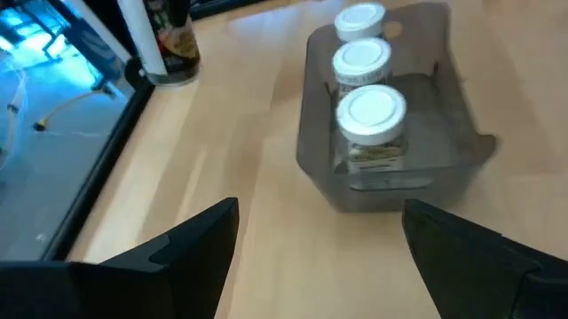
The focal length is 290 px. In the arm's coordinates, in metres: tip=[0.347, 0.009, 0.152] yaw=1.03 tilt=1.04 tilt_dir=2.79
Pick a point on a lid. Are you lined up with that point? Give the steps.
Lid: at (371, 109)
Going straight down, the gripper lands at: (362, 302)
Offset right in the image ~ 0.034 m
Offset up in the image ~ 0.094 m
Image right, in the arm's axes = (cos(yaw), sin(yaw)) = (cos(1.03), sin(1.03)) = (0.515, 0.857)
Image up, in the arm's axes = (-sin(yaw), cos(yaw)) = (-0.857, 0.515)
Move = offset right * image right + offset up * image up = 0.034 * (0.515, 0.857) + 0.094 * (-0.857, 0.515) = (-0.063, 0.078) m
New position = tip + move = (0.347, 0.009) + (-0.063, 0.078) = (0.284, 0.087) m
Length of the move = sqrt((-0.063)**2 + 0.078**2) = 0.100 m
Lined up (within 0.02 m)? 0.100 >= 0.02, so no
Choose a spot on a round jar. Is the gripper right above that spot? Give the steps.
Round jar: at (361, 58)
Going straight down, the gripper lands at: (362, 302)
Offset right in the image ~ 0.038 m
Offset up in the image ~ 0.149 m
Image right, in the arm's axes = (cos(yaw), sin(yaw)) = (cos(1.03), sin(1.03)) = (0.515, 0.857)
Image up, in the arm's axes = (-sin(yaw), cos(yaw)) = (-0.857, 0.515)
Move = offset right * image right + offset up * image up = 0.038 * (0.515, 0.857) + 0.149 * (-0.857, 0.515) = (-0.108, 0.109) m
New position = tip + move = (0.347, 0.009) + (-0.108, 0.109) = (0.239, 0.118) m
Length of the move = sqrt((-0.108)**2 + 0.109**2) = 0.153 m
Lined up (within 0.02 m)? 0.153 >= 0.02, so no
